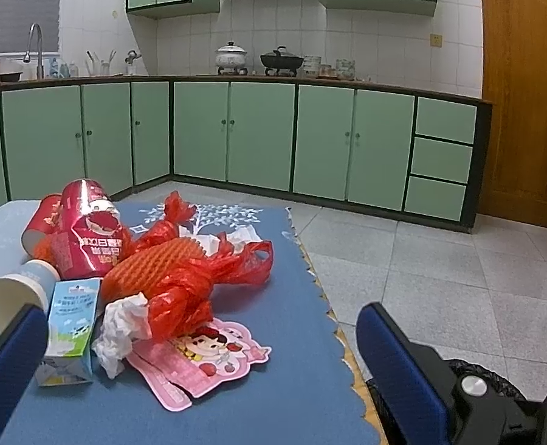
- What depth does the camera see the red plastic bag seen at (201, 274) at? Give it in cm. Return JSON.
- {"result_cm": 34.8}
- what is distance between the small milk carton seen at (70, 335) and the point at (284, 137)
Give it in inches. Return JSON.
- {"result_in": 85.6}
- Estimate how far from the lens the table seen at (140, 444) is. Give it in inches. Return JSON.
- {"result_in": 8.4}
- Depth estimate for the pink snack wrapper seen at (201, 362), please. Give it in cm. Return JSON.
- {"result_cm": 29.5}
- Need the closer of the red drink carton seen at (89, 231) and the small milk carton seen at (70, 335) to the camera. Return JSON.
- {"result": "small milk carton"}
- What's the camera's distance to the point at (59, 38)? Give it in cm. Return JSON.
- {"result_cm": 202.8}
